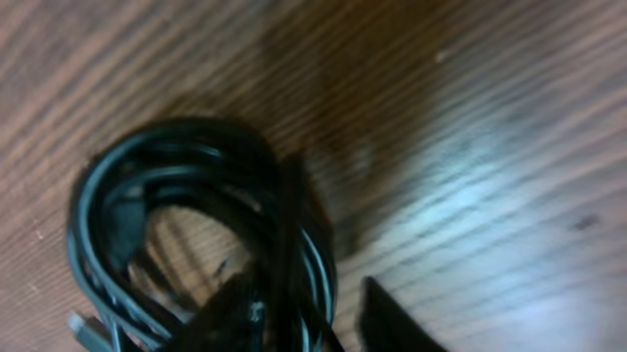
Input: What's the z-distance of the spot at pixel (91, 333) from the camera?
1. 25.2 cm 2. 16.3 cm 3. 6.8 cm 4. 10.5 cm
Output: 2.
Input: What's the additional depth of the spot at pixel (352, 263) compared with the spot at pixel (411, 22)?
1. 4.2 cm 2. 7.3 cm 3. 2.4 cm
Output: 1.
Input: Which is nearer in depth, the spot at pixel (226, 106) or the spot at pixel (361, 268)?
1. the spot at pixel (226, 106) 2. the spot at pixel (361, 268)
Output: 1.
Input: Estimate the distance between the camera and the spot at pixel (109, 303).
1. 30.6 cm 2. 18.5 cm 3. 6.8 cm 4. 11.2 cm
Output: 4.
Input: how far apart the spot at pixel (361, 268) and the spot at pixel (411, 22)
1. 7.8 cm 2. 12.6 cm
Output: 1.
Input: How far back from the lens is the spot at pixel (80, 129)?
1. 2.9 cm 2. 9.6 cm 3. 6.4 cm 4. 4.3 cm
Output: 2.
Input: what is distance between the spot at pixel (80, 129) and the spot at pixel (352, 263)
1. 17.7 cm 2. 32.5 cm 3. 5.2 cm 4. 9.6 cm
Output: 4.
